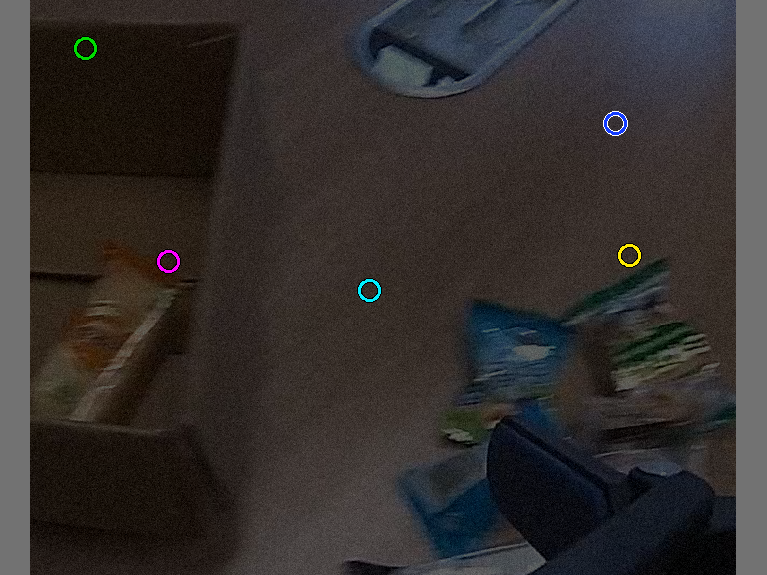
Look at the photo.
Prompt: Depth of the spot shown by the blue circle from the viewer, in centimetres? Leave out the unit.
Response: 46.1

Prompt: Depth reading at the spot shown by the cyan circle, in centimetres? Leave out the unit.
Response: 37.5

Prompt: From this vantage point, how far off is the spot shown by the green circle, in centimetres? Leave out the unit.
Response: 33.7

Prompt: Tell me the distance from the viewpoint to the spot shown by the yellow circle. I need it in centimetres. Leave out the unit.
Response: 39.8

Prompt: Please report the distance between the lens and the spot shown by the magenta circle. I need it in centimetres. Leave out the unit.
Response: 36.7

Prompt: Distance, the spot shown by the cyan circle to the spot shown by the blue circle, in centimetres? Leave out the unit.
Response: 19.6

